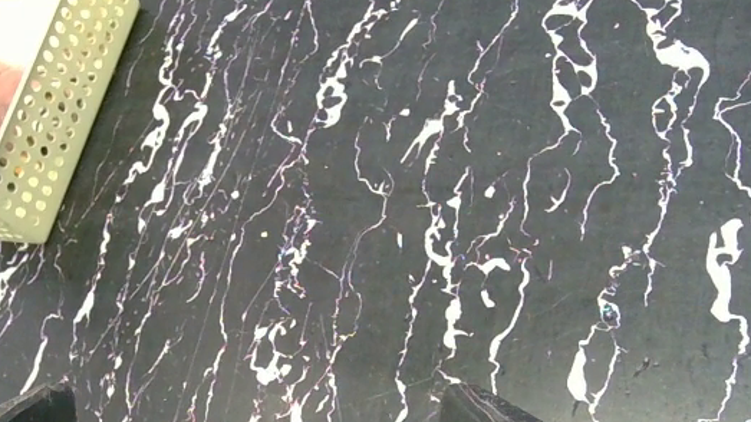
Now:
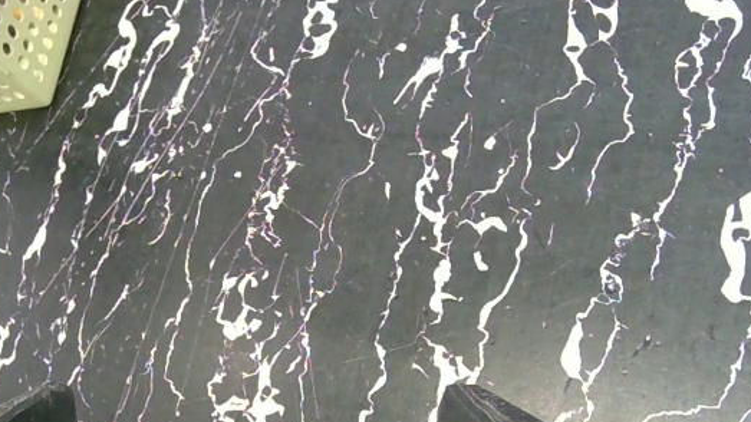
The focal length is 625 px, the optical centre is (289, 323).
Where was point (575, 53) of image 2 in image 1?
[561, 107]
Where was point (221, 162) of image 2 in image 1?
[249, 225]
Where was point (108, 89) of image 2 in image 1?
[145, 166]
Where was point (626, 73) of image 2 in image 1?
[608, 122]
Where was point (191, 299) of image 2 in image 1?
[227, 349]
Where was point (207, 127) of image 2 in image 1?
[235, 193]
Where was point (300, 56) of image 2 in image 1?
[315, 126]
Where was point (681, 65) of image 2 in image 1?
[657, 111]
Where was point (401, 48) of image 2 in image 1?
[405, 113]
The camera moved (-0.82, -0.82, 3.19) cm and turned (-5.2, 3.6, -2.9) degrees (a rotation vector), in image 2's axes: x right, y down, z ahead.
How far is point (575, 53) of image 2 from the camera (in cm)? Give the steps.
Same point in image 1: (561, 107)
Lens distortion: small
Without the rotation = (561, 107) rotated by (5.2, -3.6, 2.9) degrees = (536, 61)
Parallax in x = 536 - 575 = -39 px
Pixels from centre = 536 - 289 = 247 px
Depth = (focal length * move right - pixels from centre * move ahead) / parallax = (625 * (-0.82) - 247 * 3.19) / (-39) = (-512.5 - 787.93) / (-39) = -1300.43 / (-39) = 33.3 cm
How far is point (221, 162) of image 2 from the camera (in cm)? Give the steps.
Same point in image 1: (249, 225)
Lens distortion: small
Without the rotation = (249, 225) rotated by (5.2, -3.6, 2.9) degrees = (215, 162)
Parallax in x = 215 - 221 = -6 px, too small to triangulate
Estimated depth ≈ 40.7 cm
